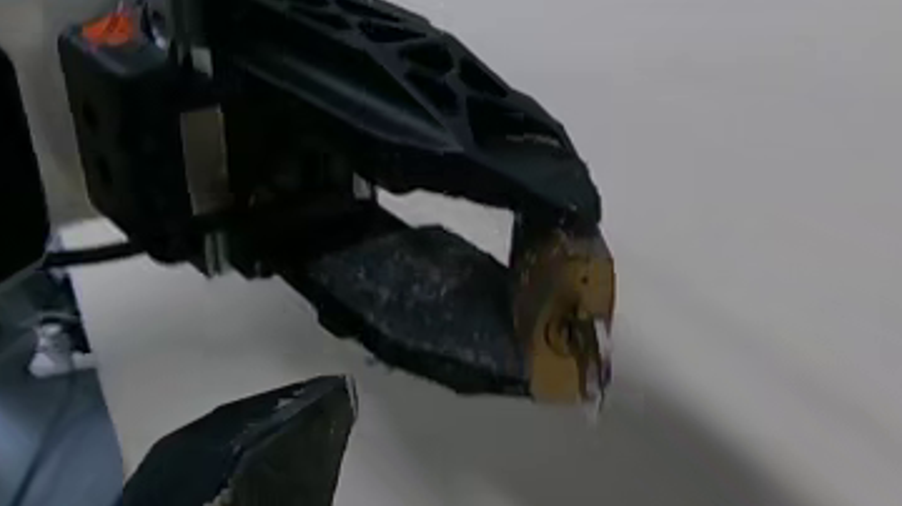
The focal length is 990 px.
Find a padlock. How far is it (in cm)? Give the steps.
Pixel: (562, 316)
Edges: (563, 234), (563, 404)
Apparent span = 404 - 234 = 170 px
Real span ~ 2.4 cm
Depth = focal length * real span / apparent span = 990 * 2.4 / 170 = 14.0 cm
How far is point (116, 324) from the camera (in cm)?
34.0
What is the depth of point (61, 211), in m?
0.180
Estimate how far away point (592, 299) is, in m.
0.133
